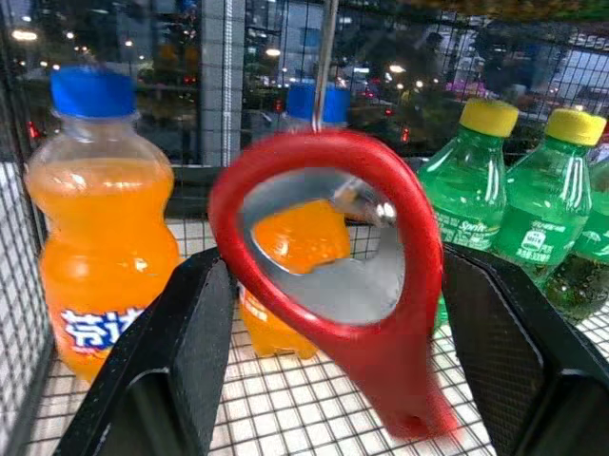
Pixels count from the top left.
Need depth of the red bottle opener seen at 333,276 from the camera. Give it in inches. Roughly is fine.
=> Around 4 in.
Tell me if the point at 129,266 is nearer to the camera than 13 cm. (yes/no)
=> no
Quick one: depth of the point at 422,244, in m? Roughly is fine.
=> Its depth is about 0.07 m.
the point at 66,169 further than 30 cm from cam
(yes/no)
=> no
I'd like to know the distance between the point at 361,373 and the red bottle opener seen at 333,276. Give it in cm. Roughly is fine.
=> Around 2 cm.
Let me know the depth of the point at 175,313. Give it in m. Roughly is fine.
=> About 0.07 m.
